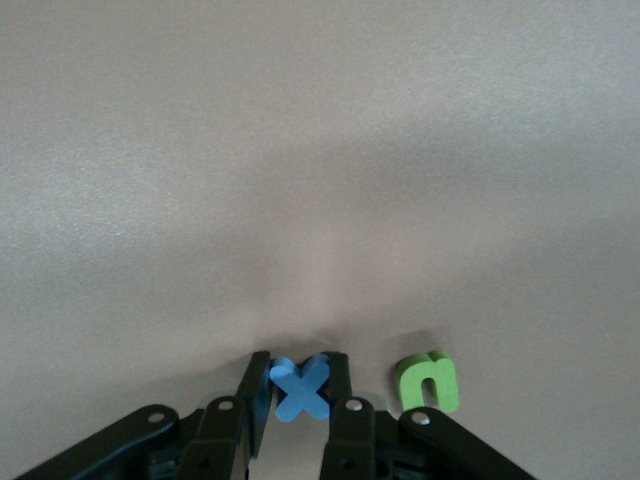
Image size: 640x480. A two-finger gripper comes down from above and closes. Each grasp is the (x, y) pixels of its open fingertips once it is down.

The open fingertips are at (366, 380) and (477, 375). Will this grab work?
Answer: Yes

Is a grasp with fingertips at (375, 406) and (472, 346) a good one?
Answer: Yes

